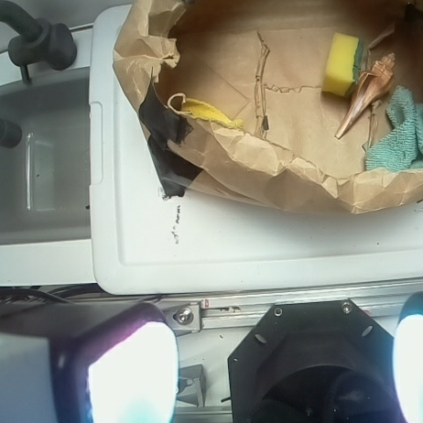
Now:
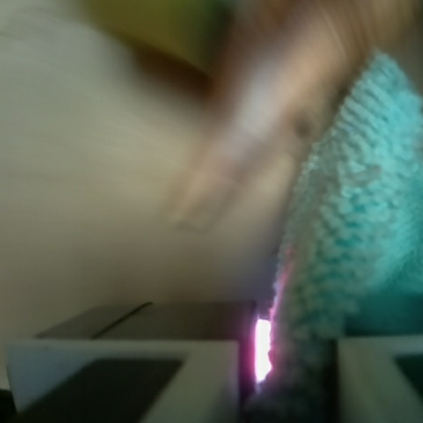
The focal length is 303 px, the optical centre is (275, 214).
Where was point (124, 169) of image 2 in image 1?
[316, 111]
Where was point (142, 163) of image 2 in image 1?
[320, 109]
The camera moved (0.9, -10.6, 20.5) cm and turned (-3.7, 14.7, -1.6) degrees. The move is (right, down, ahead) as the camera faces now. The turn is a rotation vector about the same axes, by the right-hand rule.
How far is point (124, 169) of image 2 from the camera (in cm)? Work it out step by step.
Same point in image 1: (316, 111)
Lens distortion: small
Corrected for the turn = (316, 111) rotated by (3.7, -14.7, 1.6) degrees = (241, 89)
Disparity in x = 241 - 124 = 117 px
Pixels from centre = 241 - 275 = -34 px
Depth = (focal length · move right - pixels from centre · move ahead) / disparity = (303 · 0.9 - (-34) · 20.5) / 117 = (272.7 - (-697)) / 117 = 969.7 / 117 = 8.3 cm
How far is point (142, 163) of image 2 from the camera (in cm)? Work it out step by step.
Same point in image 1: (320, 109)
Lens distortion: small
Corrected for the turn = (320, 109) rotated by (3.7, -14.7, 1.6) degrees = (245, 87)
Disparity in x = 245 - 142 = 103 px
Pixels from centre = 245 - 275 = -30 px
Depth = (focal length · move right - pixels from centre · move ahead) / disparity = (303 · 0.9 - (-30) · 20.5) / 103 = (272.7 - (-615)) / 103 = 887.7 / 103 = 8.6 cm
